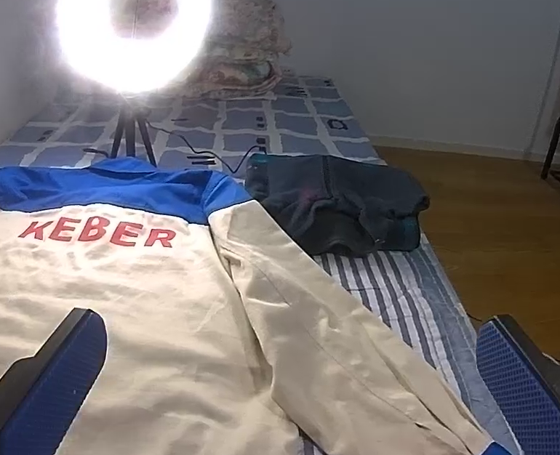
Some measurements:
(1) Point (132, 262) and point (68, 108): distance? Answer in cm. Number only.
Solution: 83.5
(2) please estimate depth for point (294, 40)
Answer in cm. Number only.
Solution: 187.4
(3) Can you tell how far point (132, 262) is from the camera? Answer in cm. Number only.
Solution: 65.7
